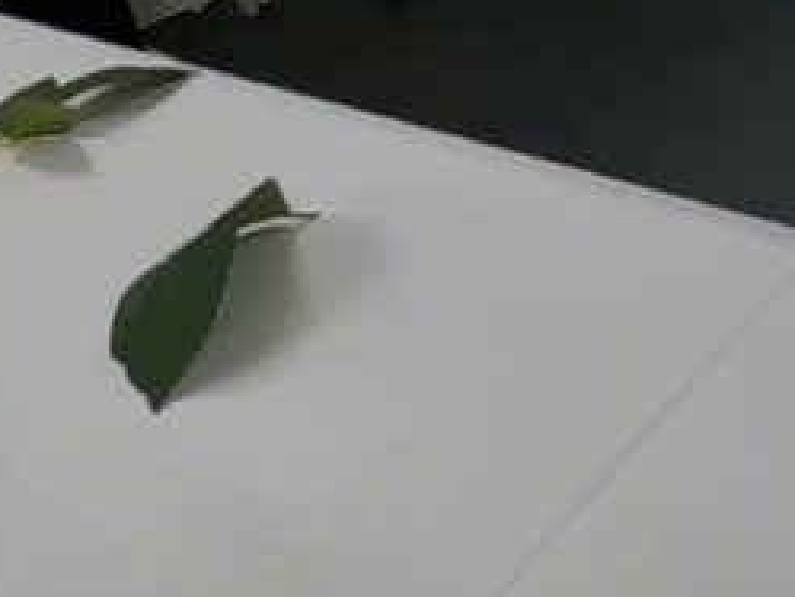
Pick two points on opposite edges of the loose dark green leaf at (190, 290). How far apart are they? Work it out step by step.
True size ~ 9.3 cm
Opposite edges: (125, 378), (273, 182)
Apparent size = sqrt((273 - 125)**2 + (378 - 182)**2) = 246 px
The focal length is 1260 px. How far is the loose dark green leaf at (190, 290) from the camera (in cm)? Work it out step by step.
Distance = focal length * true size / apparent size = 1260 * 9.3 / 246 = 47.6 cm
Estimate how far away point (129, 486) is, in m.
0.433
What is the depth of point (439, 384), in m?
0.421
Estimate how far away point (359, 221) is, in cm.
50.0
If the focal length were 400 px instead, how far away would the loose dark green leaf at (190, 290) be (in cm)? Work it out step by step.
Distance = focal length * true size / apparent size = 400 * 9.3 / 246 = 15.1 cm
